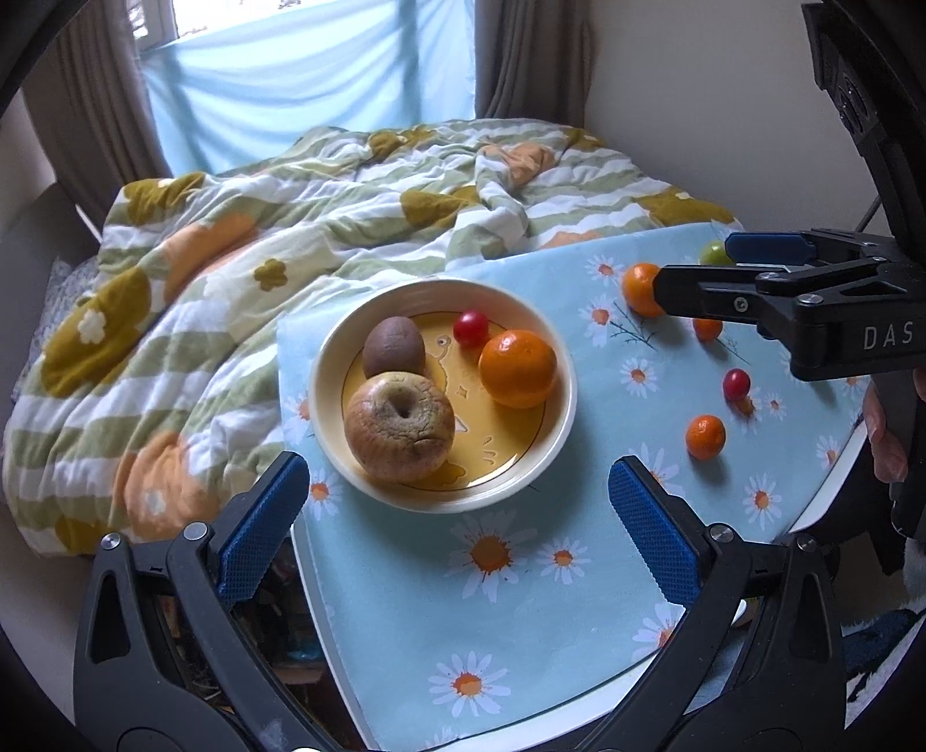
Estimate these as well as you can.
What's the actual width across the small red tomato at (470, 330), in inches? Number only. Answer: 1.1
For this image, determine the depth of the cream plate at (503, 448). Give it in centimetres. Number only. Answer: 25.5
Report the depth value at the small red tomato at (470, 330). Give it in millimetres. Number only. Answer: 291
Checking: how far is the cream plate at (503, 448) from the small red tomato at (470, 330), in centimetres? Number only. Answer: 9.8
